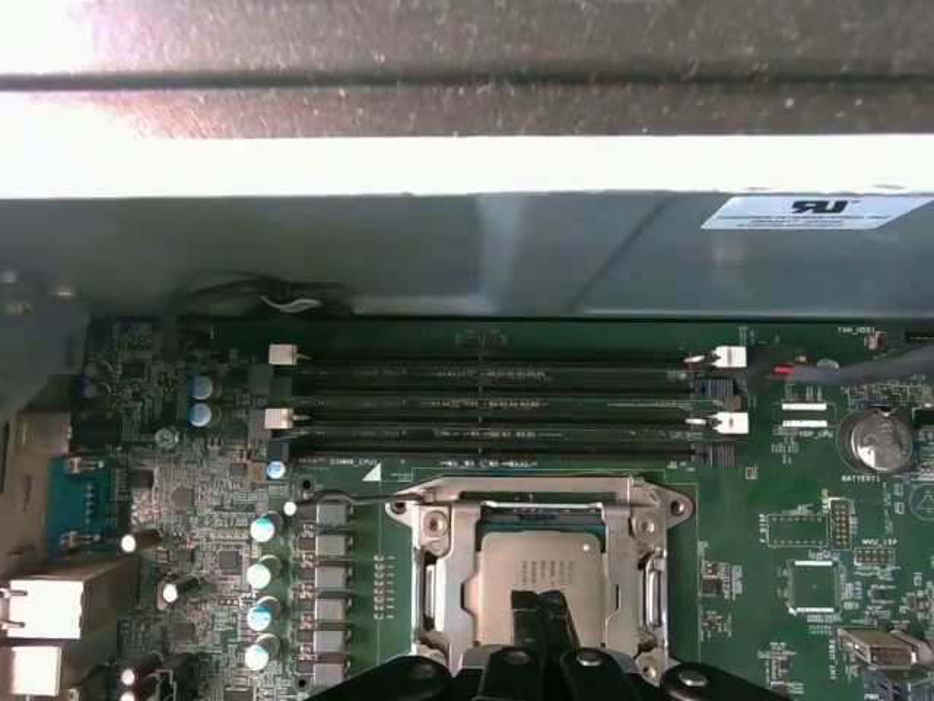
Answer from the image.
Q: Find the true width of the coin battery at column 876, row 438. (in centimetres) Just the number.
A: 2.2
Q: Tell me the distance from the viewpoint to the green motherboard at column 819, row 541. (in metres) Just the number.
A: 0.194
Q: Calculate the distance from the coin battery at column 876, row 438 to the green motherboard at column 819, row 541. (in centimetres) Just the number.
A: 3.9
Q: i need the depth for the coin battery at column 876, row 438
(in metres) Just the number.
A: 0.190
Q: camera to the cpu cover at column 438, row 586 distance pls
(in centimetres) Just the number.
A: 18.9
